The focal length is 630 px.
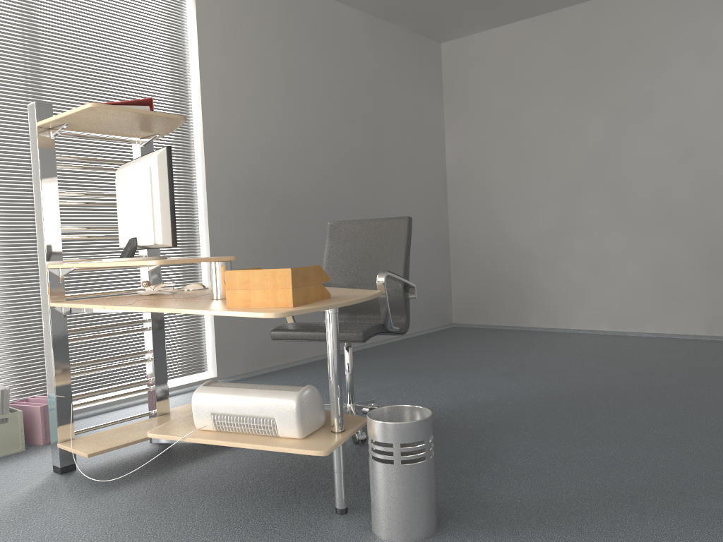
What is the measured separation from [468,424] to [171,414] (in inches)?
56.8

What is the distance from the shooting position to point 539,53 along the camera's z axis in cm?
591

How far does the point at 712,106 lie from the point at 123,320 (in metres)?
4.73

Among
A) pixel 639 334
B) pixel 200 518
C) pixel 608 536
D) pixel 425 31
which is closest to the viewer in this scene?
pixel 608 536

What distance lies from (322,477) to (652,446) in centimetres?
139

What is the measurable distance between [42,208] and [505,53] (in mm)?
4846

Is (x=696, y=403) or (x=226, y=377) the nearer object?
(x=696, y=403)

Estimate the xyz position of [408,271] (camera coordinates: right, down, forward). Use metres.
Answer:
(0.24, 0.00, 3.20)

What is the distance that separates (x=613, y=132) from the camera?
18.1 feet

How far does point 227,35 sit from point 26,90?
1490 millimetres

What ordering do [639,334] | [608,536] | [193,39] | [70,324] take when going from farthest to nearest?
[639,334] → [193,39] → [70,324] → [608,536]

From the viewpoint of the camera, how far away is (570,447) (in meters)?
2.68

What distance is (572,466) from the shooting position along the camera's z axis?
2.45 meters

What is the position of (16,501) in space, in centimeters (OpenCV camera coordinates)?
(-131, 87, 237)

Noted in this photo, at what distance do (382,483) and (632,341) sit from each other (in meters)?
3.94

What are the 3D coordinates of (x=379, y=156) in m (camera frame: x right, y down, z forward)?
(0.17, -1.05, 5.75)

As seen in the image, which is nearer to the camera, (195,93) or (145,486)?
(145,486)

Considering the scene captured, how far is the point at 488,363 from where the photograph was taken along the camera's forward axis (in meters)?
4.57

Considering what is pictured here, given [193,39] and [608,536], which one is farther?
[193,39]

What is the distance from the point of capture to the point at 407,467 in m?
1.89

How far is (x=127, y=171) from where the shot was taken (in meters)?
2.56

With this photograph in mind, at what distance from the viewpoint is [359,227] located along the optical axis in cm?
335

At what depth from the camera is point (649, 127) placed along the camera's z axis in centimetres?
534
